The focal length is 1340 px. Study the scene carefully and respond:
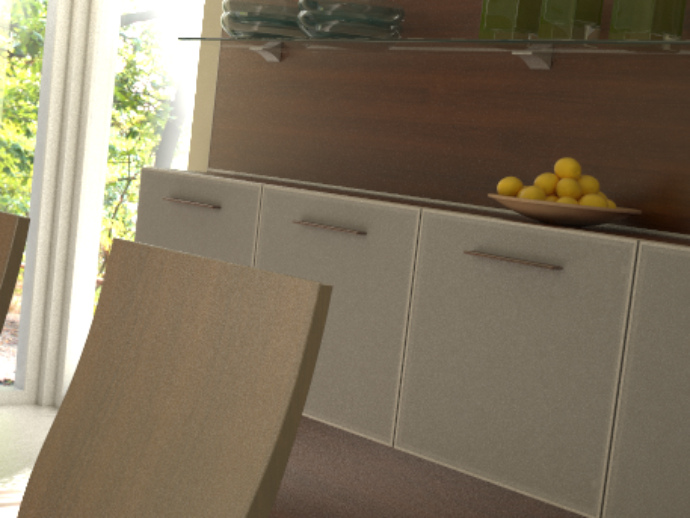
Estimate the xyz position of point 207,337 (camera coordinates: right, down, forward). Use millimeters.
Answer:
(-140, 80, 1353)

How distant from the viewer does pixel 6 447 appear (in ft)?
15.1

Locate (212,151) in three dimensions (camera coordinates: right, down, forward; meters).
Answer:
(-0.43, -0.35, 4.35)

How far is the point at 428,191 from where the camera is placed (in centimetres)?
358

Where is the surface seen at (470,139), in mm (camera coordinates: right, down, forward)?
(321, -306, 3470)

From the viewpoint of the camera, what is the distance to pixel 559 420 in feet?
9.09

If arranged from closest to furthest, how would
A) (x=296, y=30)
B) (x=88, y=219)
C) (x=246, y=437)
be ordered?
(x=246, y=437) < (x=296, y=30) < (x=88, y=219)

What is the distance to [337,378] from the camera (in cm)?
330

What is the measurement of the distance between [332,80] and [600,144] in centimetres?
101

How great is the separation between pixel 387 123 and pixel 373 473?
0.97 m

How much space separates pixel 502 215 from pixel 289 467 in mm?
1216

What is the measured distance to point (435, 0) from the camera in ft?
11.8

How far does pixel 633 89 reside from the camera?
3086mm

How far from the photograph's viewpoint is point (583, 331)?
8.96 feet

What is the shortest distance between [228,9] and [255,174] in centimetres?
58

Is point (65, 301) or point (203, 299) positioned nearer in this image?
point (203, 299)

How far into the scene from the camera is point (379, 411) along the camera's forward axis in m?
3.19

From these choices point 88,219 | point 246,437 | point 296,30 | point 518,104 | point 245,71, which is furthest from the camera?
point 88,219

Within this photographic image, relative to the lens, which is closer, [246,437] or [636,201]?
[246,437]

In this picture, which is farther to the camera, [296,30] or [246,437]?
[296,30]

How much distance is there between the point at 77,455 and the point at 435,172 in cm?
224

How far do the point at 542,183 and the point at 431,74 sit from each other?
75cm

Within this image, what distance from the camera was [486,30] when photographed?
3.15 metres
